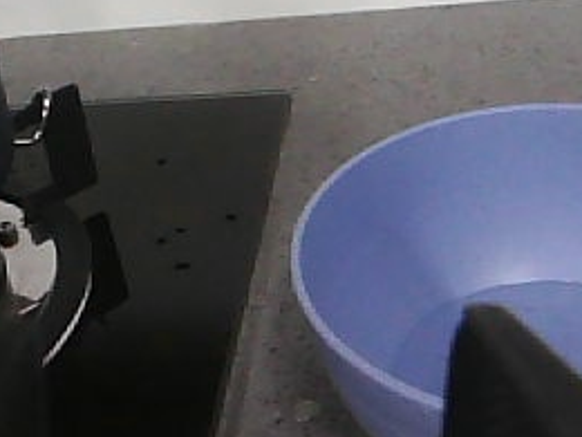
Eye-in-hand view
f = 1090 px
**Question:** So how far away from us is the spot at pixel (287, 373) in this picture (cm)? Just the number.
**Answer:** 39.4

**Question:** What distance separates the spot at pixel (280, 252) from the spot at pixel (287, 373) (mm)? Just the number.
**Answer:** 72

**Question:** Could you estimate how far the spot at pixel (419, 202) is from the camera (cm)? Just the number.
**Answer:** 38.5

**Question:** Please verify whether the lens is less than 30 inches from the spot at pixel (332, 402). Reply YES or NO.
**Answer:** YES

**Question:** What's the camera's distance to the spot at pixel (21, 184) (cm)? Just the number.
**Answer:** 47.0

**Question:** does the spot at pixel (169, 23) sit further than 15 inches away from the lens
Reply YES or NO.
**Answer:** YES

